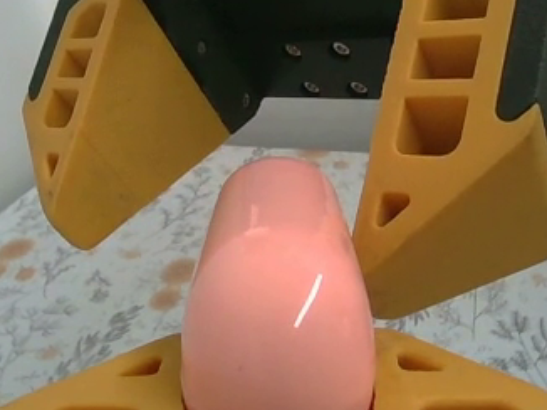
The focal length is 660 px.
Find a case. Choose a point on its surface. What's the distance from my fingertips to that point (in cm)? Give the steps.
Where the fingertips would meet: at (281, 370), depth ≈ 9.3 cm
Case: at (279, 293), depth ≈ 6.8 cm
Forward = object depth − fingertip depth = 6.8 − 9.3 = -2.5 cm
Right of the fingertips ≈ -0.1 cm
Down from the fingertips ≈ -1.8 cm
Distance = √(forward² + right² + down²) = √((-2.5)² + (-0.1)² + (-1.8)²) = 3.1 cm
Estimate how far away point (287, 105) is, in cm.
91.6
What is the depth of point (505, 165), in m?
0.10
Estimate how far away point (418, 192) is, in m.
0.10
